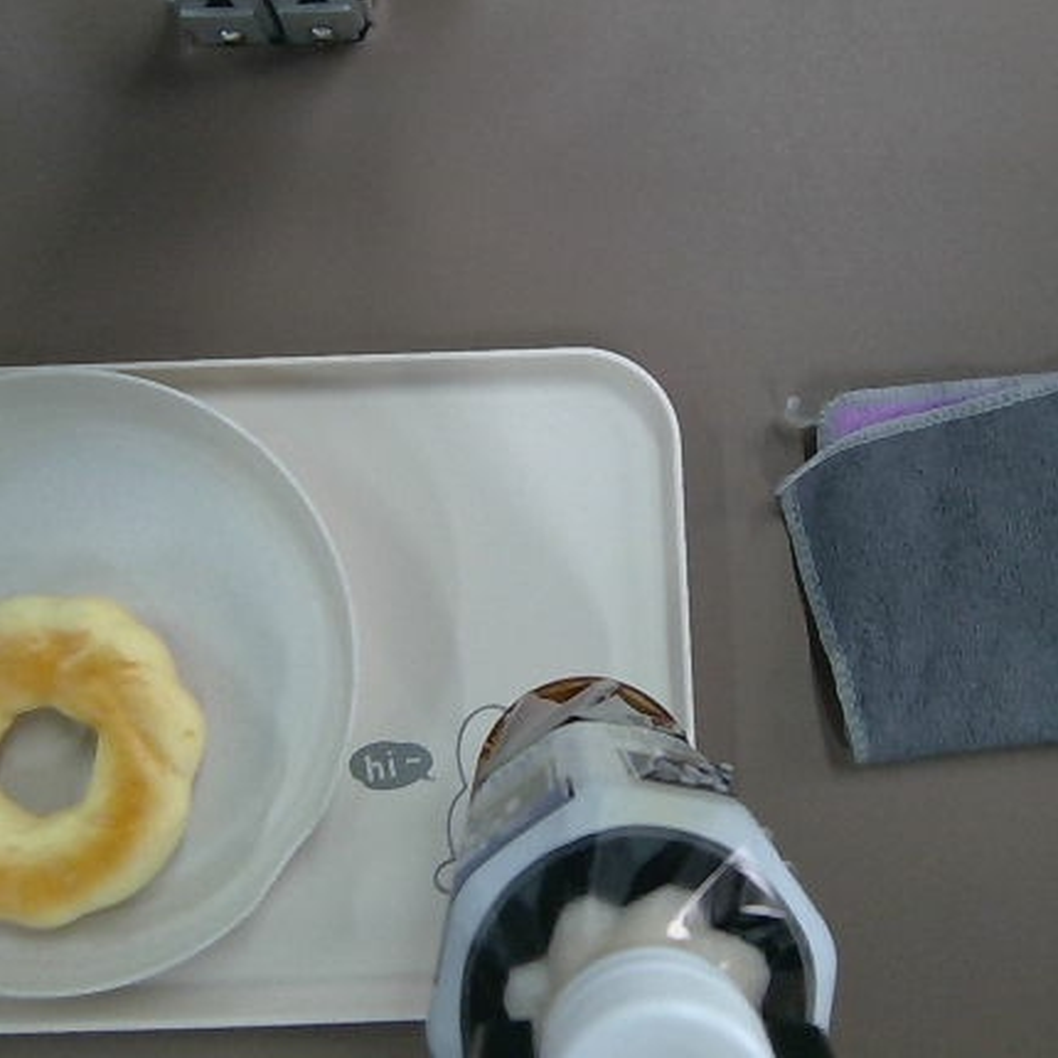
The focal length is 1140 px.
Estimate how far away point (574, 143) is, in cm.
41.8
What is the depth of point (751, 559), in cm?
40.2
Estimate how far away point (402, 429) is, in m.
0.404
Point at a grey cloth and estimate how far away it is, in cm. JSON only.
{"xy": [982, 527], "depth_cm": 39.5}
